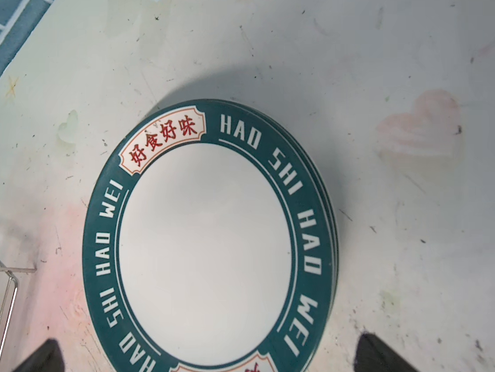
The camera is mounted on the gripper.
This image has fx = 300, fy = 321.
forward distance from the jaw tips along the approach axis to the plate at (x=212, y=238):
110 mm
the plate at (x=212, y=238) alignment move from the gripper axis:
right by 7 mm, down by 41 mm
